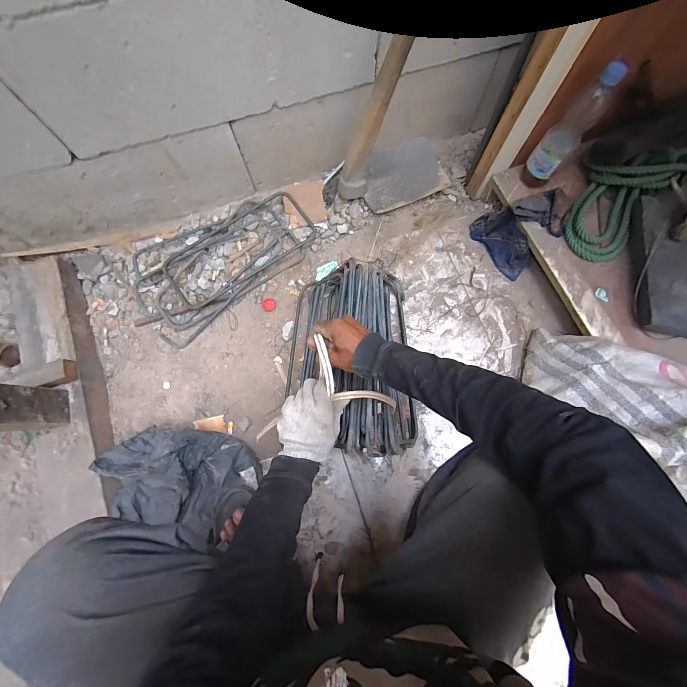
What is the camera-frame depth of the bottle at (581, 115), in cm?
62.3
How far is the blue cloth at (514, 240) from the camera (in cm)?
72.3
